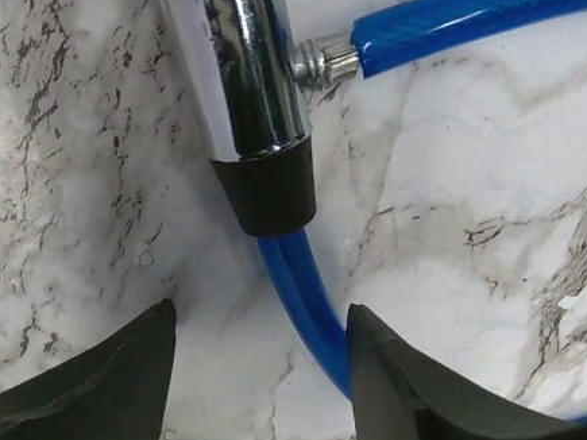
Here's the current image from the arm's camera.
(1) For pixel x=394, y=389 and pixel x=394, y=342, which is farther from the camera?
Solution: Pixel x=394, y=342.
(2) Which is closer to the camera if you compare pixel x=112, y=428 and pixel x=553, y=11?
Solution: Pixel x=112, y=428.
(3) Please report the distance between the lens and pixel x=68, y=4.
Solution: Around 0.113 m.
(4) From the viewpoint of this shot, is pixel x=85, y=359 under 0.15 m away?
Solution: Yes.
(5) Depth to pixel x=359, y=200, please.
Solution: Around 0.150 m.
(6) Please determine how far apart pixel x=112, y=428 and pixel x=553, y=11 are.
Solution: Around 0.127 m.
